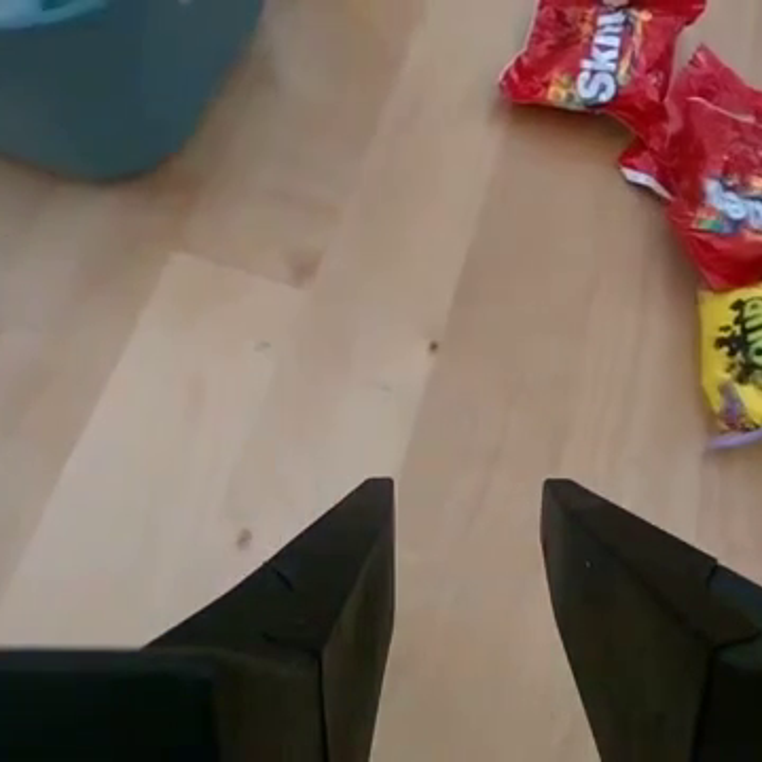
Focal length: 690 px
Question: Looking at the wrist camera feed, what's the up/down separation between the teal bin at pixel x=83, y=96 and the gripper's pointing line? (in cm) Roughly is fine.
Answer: 7 up

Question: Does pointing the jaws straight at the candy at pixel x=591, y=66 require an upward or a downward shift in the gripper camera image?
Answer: up

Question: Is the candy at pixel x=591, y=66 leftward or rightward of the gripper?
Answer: right

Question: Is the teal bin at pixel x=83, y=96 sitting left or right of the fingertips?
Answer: left

